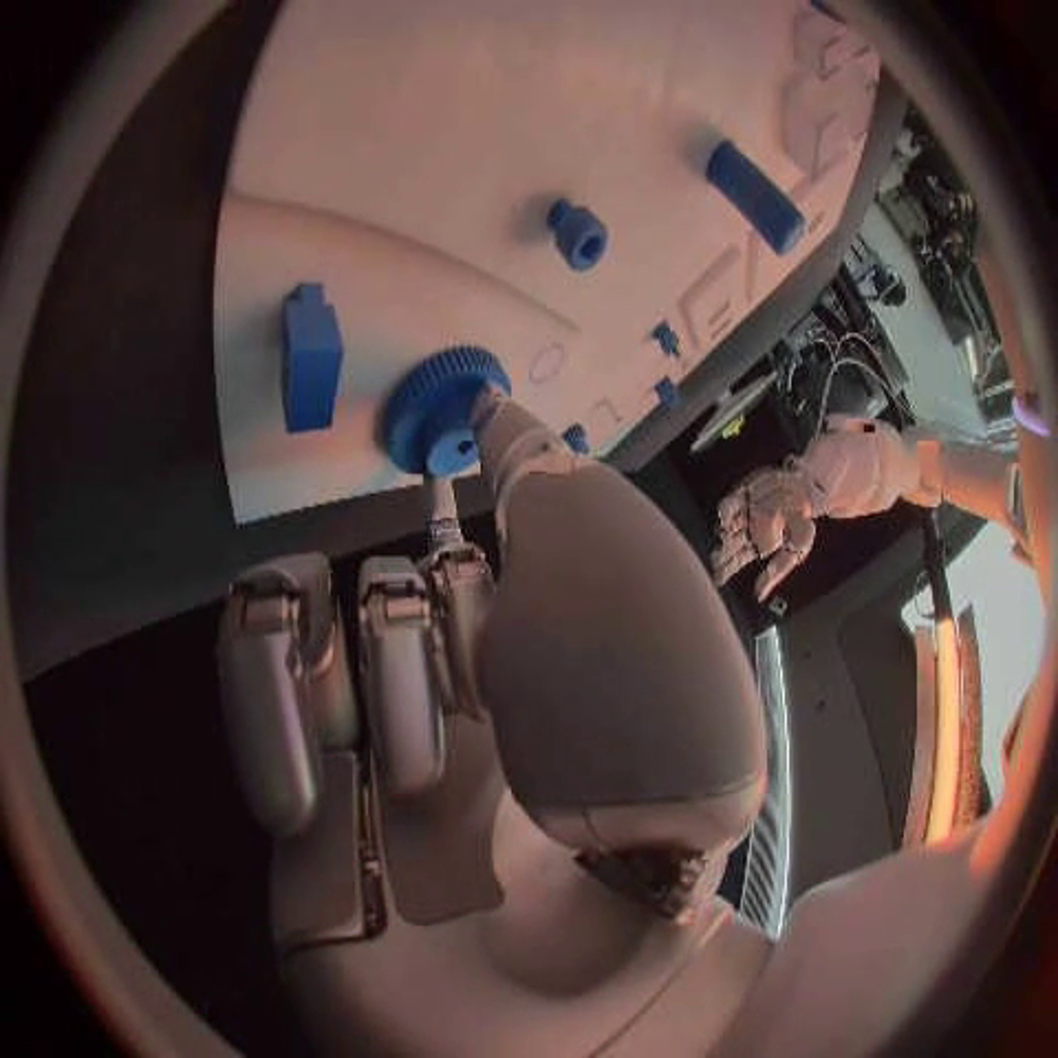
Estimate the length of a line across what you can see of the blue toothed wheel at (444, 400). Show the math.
True size ≈ 6.0 cm
Edges: (407, 473), (473, 346)
Size in pixels = √((473 − 407)² + (473 − 346)²) = 143 px
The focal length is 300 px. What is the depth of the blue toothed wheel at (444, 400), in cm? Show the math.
Distance from the camera = focal length × true size ÷ size in pixels = 300 × 6.0 ÷ 143 = 12.6 cm
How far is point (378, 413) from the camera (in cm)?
11.4
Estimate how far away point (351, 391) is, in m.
0.10
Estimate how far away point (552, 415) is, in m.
0.21
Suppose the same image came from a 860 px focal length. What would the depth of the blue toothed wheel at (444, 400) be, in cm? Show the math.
Distance from the camera = focal length × true size ÷ size in pixels = 860 × 6.0 ÷ 143 = 36.1 cm
